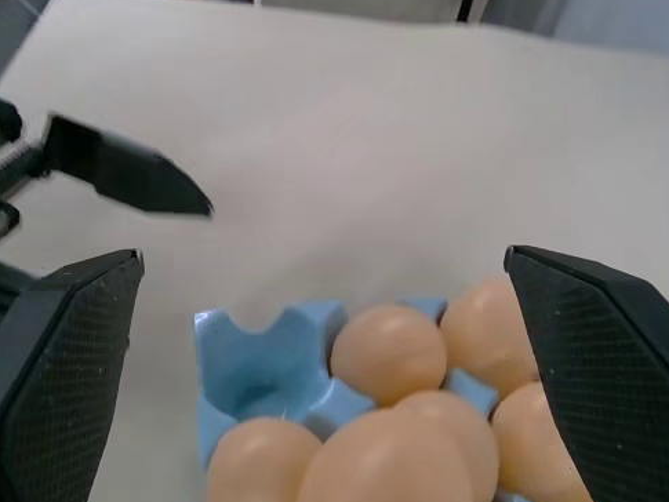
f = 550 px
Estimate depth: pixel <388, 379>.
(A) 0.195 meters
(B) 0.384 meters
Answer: (A) 0.195 meters
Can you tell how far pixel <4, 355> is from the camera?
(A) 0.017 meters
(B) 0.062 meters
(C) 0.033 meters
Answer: (B) 0.062 meters
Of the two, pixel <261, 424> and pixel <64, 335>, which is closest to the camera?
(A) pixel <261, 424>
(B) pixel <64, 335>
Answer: (B) pixel <64, 335>
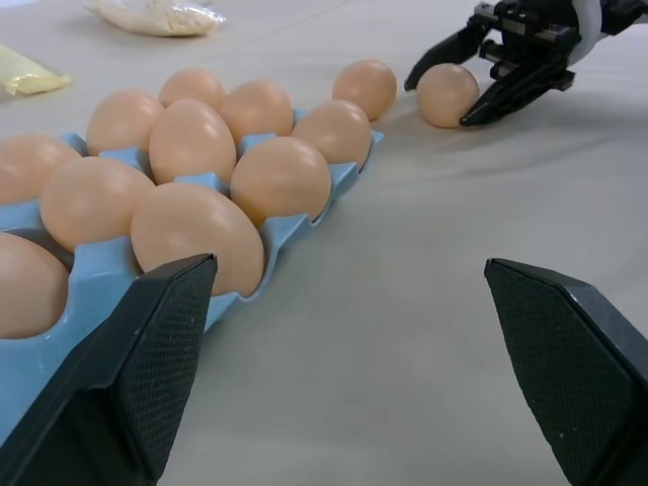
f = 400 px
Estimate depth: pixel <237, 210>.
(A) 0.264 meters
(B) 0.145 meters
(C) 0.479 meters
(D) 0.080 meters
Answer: (B) 0.145 meters
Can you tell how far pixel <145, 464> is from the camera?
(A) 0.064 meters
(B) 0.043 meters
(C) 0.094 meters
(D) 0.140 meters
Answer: (A) 0.064 meters
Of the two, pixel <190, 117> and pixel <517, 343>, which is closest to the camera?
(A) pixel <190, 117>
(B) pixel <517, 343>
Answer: (B) pixel <517, 343>
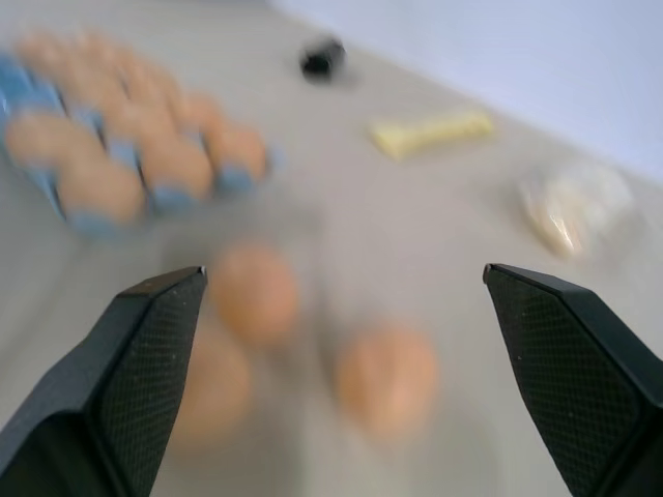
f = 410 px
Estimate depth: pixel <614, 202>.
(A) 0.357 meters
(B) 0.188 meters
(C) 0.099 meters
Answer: (A) 0.357 meters
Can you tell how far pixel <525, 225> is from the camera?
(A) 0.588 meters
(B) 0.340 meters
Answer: (B) 0.340 meters
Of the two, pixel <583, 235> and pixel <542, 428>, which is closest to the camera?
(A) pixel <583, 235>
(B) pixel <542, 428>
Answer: (B) pixel <542, 428>
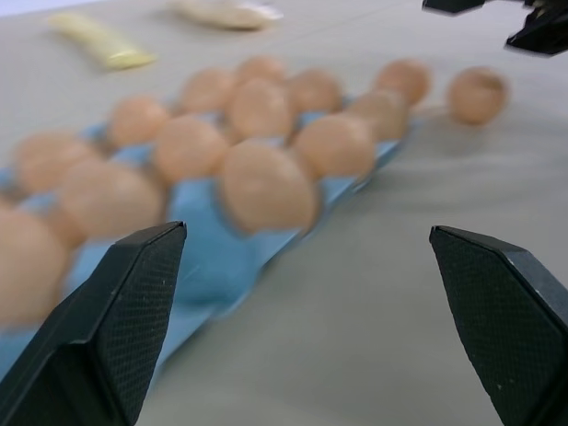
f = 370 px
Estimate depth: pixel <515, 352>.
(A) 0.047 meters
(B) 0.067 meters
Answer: (B) 0.067 meters
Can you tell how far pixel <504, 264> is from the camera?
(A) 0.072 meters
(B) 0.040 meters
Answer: (A) 0.072 meters
